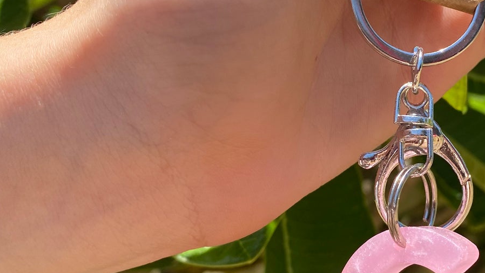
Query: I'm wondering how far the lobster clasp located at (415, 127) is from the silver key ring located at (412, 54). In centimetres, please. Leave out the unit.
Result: 1.8
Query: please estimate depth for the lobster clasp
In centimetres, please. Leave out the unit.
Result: 28.6
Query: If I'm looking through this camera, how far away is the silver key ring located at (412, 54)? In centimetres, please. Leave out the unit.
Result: 29.3
